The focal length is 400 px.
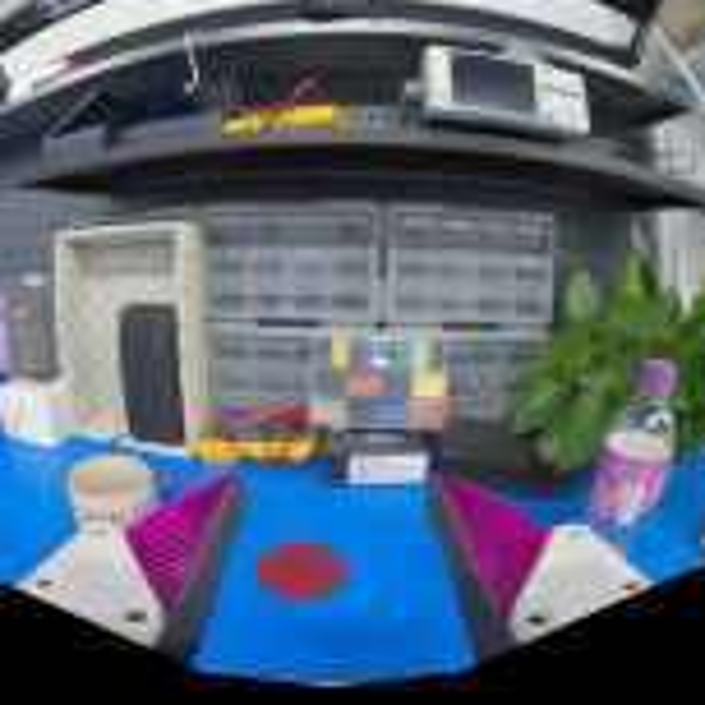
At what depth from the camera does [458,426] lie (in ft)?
1.82

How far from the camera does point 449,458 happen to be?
1.632 feet

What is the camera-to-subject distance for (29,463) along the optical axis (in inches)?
17.85

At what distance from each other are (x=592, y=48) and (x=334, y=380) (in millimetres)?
969

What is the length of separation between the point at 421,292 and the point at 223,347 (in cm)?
32.2

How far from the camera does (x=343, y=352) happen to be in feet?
1.88

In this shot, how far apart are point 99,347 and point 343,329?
429 millimetres

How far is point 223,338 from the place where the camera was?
0.62 metres

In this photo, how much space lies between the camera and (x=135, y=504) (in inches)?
12.56

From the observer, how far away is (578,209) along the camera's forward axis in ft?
2.31

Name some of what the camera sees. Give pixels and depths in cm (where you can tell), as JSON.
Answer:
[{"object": "green plant", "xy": [652, 357]}, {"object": "pale cup", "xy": [112, 490]}, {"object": "white cabinet", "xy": [94, 347], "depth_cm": 60.5}, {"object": "flat red disc", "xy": [301, 569], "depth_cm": 35.6}, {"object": "small stand", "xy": [384, 393], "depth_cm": 57.0}, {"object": "pink label", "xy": [638, 458], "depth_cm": 22.0}]

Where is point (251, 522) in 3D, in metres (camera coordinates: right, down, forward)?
(-0.115, 0.200, 0.429)

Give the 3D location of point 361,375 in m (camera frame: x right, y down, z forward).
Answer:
(0.013, 0.033, 0.572)

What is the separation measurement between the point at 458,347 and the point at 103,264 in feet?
1.96

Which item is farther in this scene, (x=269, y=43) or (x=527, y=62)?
(x=269, y=43)

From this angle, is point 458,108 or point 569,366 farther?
point 569,366

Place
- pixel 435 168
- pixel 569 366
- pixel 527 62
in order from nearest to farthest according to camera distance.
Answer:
pixel 527 62 → pixel 569 366 → pixel 435 168

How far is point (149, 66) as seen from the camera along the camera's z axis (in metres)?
0.51
